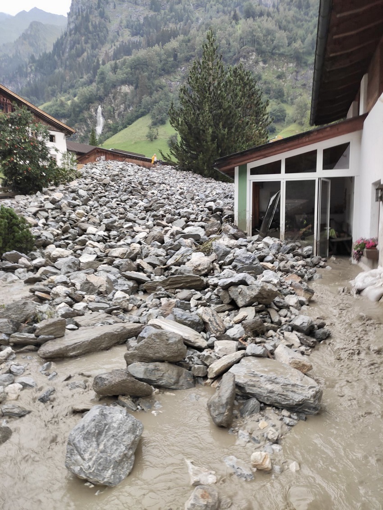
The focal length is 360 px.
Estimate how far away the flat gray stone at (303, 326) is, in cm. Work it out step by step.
Endpoints: (292, 320), (314, 328)
Real size ≈ 35.8 cm
Apparent size = √((314 − 292)² + (328 − 320)²) = 23 px
Depth = focal length × real size / apparent size = 360 × 35.8 / 23 = 560.3 cm
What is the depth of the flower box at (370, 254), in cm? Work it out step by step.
Endpoints: (363, 254), (378, 254)
Real size ≈ 32.3 cm
Apparent size = 378 − 363 = 15 px
Depth = focal length × real size / apparent size = 360 × 32.3 / 15 = 775.2 cm
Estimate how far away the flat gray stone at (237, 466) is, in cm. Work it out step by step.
Endpoints: (227, 456), (251, 479)
Real size ≈ 27.7 cm
Apparent size = √((251 − 227)² + (479 − 456)²) = 33 px
Depth = focal length × real size / apparent size = 360 × 27.7 / 33 = 302.2 cm
